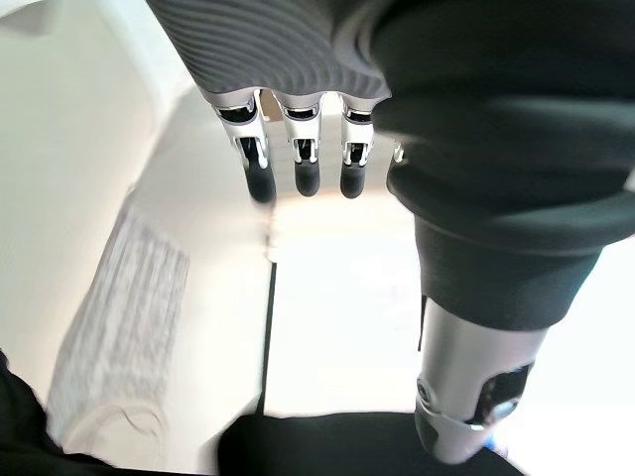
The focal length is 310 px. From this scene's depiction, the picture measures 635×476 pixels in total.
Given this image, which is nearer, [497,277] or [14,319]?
[497,277]

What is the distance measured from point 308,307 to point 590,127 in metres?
2.153

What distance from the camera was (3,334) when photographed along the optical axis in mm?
281

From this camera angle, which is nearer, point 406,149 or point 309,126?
point 406,149

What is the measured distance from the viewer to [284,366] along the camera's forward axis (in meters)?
1.981

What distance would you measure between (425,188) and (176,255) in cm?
128.7

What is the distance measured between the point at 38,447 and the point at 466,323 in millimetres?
168

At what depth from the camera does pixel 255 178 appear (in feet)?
0.509

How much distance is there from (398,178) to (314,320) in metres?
2.093

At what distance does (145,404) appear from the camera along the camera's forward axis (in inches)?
38.26

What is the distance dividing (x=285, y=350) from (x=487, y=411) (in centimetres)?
206.3

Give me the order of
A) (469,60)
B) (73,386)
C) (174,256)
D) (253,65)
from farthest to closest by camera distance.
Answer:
1. (174,256)
2. (73,386)
3. (253,65)
4. (469,60)

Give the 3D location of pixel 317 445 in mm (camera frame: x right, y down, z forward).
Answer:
(-2, 64, 104)

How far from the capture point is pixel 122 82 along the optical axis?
41.7 cm

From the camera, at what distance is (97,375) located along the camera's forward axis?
2.679ft

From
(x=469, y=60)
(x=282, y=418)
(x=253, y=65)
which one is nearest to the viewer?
(x=469, y=60)

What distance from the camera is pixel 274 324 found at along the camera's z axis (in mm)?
2127

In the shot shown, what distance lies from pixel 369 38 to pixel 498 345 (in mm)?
68

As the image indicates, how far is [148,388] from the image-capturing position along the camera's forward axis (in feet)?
3.259

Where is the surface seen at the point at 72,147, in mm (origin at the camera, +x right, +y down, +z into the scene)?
(-276, -118, 342)

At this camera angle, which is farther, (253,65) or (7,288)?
(7,288)

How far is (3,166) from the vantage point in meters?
0.272

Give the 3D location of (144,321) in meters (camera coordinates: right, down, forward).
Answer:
(-0.581, 0.219, 1.006)
